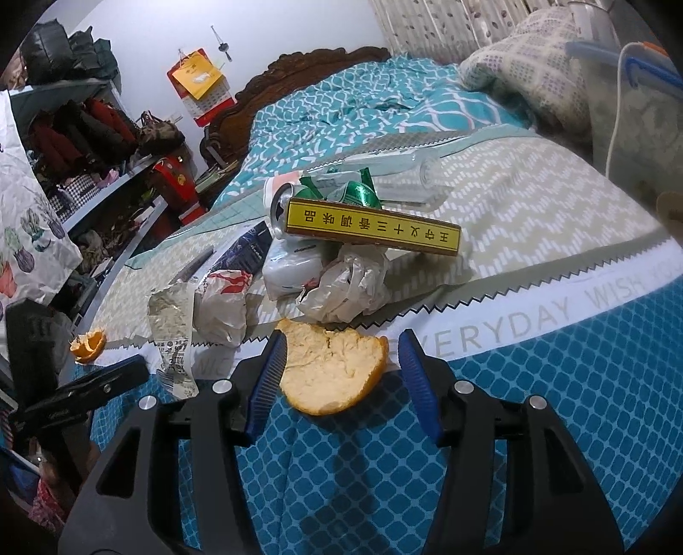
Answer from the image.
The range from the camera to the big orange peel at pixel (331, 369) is 163 millimetres.
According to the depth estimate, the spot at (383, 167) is 297 millimetres from the camera.
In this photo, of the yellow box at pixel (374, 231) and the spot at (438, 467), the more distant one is the yellow box at pixel (374, 231).
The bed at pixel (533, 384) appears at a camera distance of 113 millimetres.
